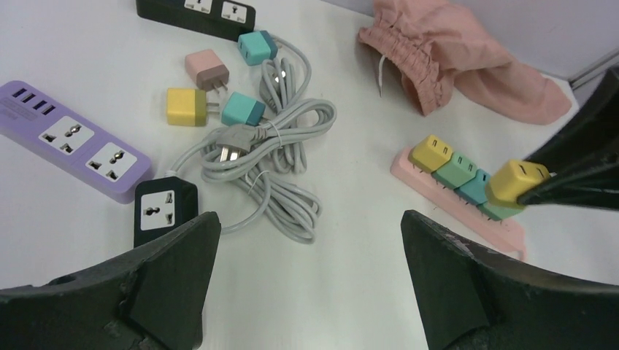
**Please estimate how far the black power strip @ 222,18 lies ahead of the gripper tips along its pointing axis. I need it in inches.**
Approx. 15 in

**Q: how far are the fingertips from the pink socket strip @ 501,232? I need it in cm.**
Approx. 42 cm

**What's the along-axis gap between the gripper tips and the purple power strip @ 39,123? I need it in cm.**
Approx. 16 cm

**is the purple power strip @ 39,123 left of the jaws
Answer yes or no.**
Yes

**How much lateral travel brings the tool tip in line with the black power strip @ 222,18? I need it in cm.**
12 cm to the left

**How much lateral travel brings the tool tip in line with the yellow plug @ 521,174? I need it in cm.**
19 cm to the right

